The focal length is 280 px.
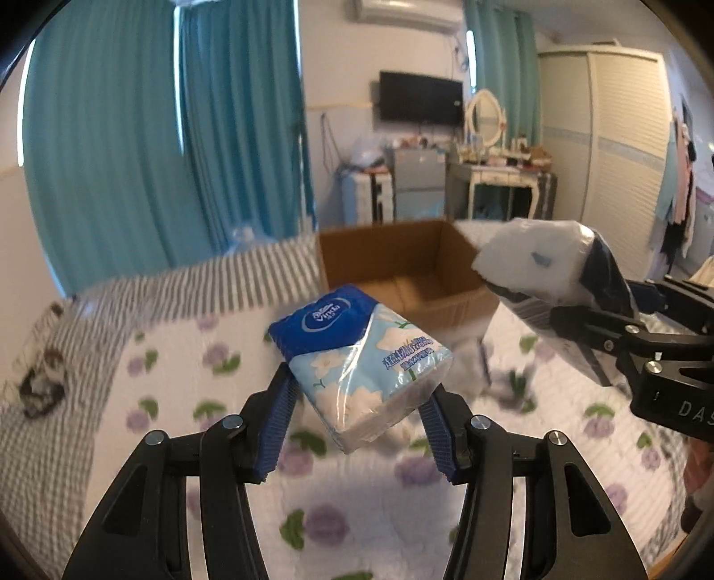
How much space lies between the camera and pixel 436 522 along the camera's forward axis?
18.9 centimetres

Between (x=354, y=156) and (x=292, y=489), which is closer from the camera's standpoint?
(x=292, y=489)

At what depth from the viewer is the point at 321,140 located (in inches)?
71.84

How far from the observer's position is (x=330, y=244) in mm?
414

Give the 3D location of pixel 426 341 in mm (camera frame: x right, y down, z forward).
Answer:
(27, 16, 100)

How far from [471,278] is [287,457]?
0.343 m

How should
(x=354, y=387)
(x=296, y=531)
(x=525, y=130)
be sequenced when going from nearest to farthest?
(x=354, y=387), (x=296, y=531), (x=525, y=130)

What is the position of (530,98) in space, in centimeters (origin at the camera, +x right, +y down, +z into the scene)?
(169.8, -193.5, 167.9)

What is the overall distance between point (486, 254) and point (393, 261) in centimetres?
31.5

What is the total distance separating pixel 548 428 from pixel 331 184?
211.4cm

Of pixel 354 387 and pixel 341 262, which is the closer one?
pixel 354 387

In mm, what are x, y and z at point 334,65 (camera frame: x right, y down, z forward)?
(-148, -1754, 1501)

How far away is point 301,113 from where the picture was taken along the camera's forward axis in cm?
170.9

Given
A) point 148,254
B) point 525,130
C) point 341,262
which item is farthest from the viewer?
point 525,130

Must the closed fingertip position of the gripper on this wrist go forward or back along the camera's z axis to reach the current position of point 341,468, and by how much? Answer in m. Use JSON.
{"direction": "forward", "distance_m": 0.118}

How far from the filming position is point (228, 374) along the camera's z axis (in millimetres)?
357

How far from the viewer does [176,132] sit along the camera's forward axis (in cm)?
139.1

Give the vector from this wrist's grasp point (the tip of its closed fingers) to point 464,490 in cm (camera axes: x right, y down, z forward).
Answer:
(11.0, 15.5, 7.9)

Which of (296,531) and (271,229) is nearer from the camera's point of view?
(296,531)

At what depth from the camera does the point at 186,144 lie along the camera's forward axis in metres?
1.540

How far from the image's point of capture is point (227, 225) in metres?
2.027

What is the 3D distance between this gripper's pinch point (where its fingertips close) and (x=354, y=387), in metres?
0.043

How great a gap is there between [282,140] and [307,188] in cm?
44.6

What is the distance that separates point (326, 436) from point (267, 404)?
22.9cm

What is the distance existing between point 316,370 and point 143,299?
0.644m

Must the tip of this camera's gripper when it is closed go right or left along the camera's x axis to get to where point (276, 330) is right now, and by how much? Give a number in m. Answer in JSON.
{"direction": "left", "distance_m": 0.036}

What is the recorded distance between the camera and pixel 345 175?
5.863 ft
